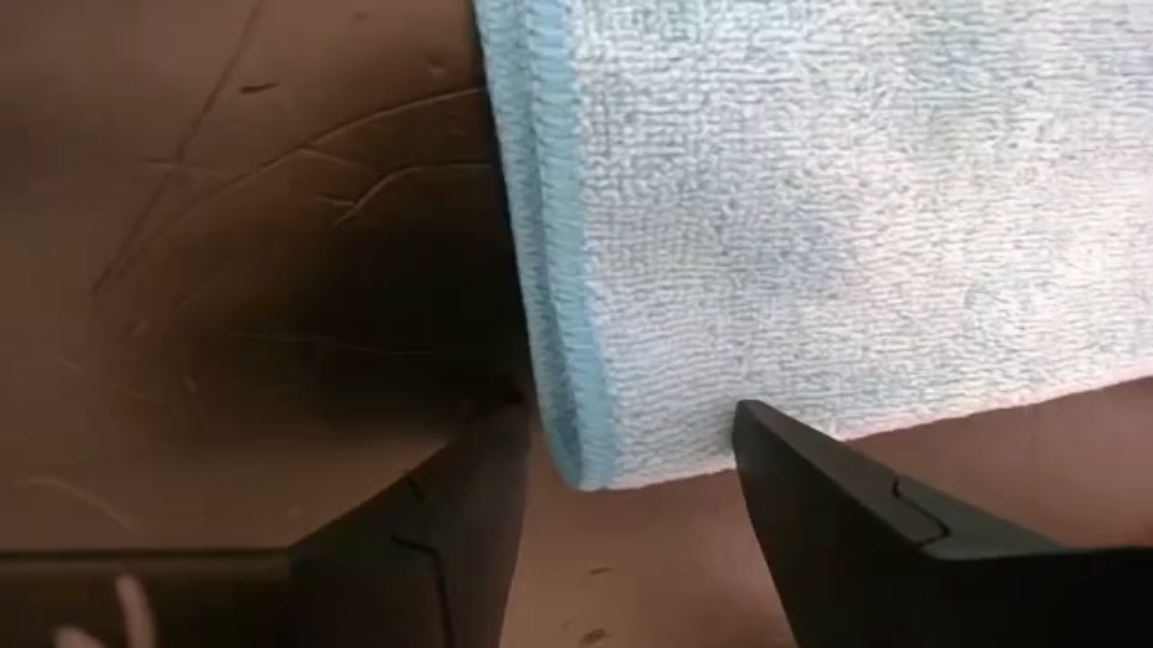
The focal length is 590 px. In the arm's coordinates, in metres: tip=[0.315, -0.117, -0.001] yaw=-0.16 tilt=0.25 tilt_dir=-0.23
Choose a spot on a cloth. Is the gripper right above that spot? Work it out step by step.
Cloth: pixel (831, 180)
Spot straight below the gripper: (635, 430)
Error right in the image ≈ 0.032 m
Error up in the image ≈ 0.046 m
Image right, in the arm's axes = (cos(yaw), sin(yaw)) = (cos(-0.16), sin(-0.16)) = (0.987, -0.159)
Image up, in the arm's axes = (-sin(yaw), cos(yaw)) = (0.159, 0.987)
Move = error right × image right + error up × image up = 0.032 × (0.987, -0.159) + 0.046 × (0.159, 0.987) = (0.039, 0.040) m
Target = tip + move = (0.315, -0.117) + (0.039, 0.040) = (0.354, -0.077) m
Length of the move = √(0.039² + 0.040²) = 0.056 m
Lined up (within 0.02 m)? 0.056 ≥ 0.02, so no
